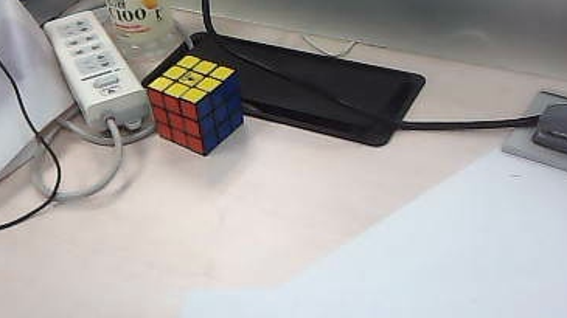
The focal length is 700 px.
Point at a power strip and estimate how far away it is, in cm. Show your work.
Pixel: (107, 90)
Opposite edges: (70, 85), (124, 61)
Size in the image = sqrt((124 - 70)**2 + (85 - 61)**2) = 59 px
Real size ~ 5.7 cm
Depth = focal length * real size / size in the image = 700 * 5.7 / 59 = 67.6 cm
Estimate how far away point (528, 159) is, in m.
0.57
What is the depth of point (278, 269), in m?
0.52
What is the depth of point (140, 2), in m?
0.70
